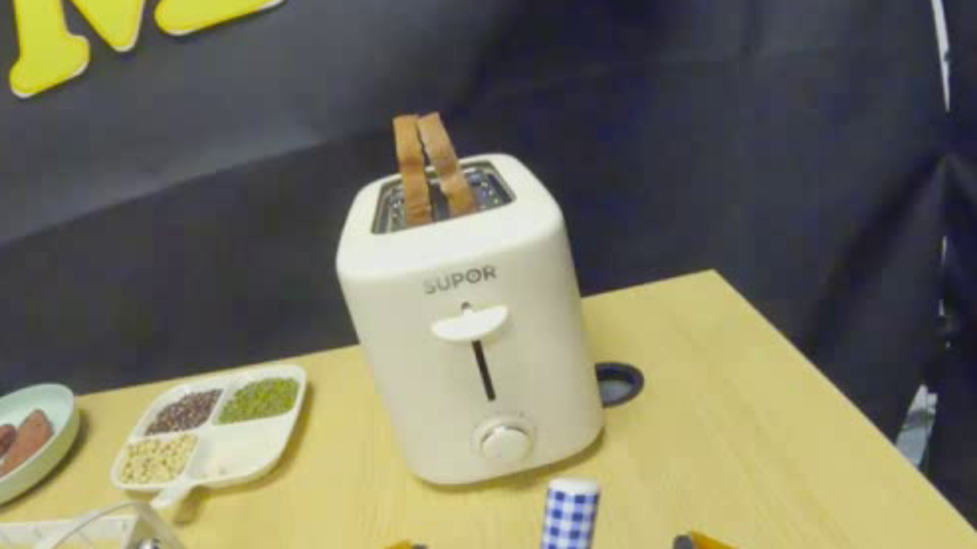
Side to side, the width of the toaster at (x=458, y=286) is about 12 centimetres.
